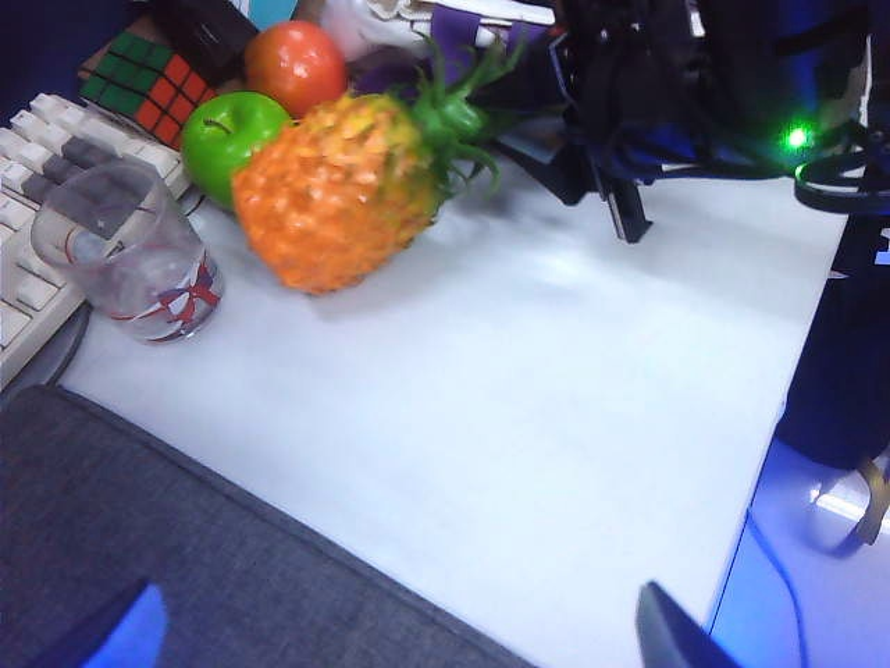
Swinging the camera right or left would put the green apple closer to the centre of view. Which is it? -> left
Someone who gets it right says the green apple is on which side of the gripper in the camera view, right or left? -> left
